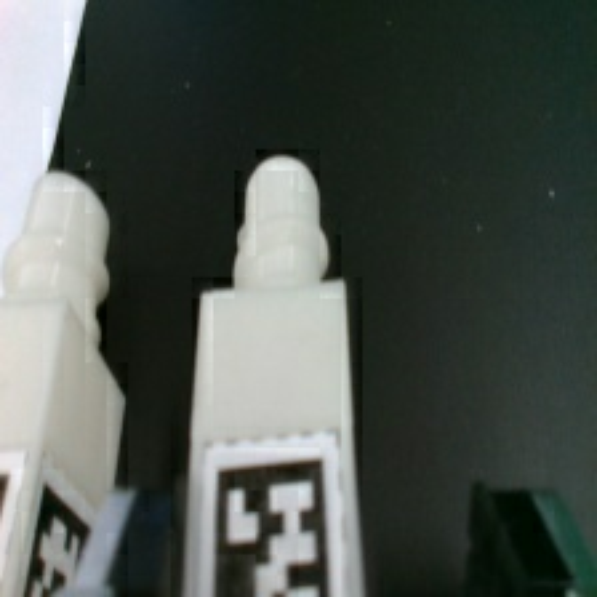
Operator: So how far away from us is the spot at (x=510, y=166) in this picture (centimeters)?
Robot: 13.0 centimetres.
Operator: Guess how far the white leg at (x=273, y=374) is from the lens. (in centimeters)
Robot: 8.2 centimetres.
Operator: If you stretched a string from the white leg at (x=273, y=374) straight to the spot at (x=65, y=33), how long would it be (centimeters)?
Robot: 13.5 centimetres.
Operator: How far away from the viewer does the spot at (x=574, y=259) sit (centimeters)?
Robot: 11.9 centimetres.
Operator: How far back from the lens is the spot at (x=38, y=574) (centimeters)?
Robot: 7.9 centimetres.
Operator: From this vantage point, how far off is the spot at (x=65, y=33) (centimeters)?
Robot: 16.3 centimetres.
